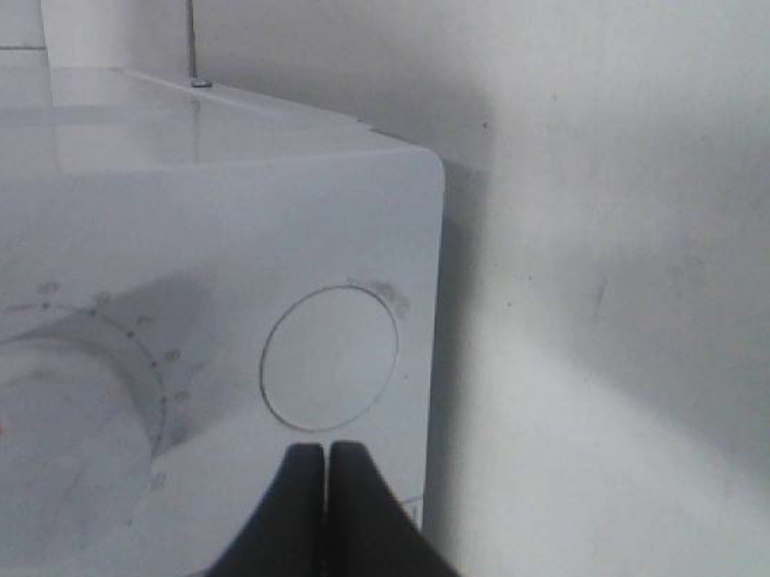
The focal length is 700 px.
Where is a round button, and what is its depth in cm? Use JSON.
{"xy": [329, 357], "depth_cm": 15.9}
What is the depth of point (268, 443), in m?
0.159
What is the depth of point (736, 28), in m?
0.111
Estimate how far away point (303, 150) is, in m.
0.150
